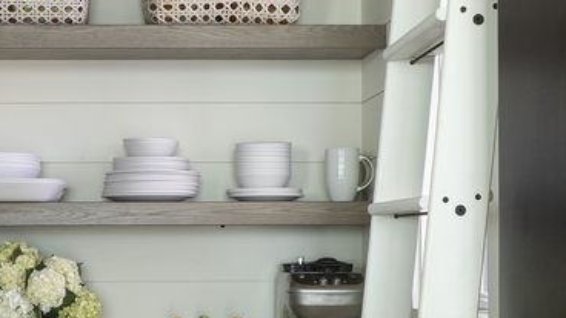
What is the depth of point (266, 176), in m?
3.021
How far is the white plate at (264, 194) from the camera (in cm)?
299.8
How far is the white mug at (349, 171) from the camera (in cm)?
304.9
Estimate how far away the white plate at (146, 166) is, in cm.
298.2
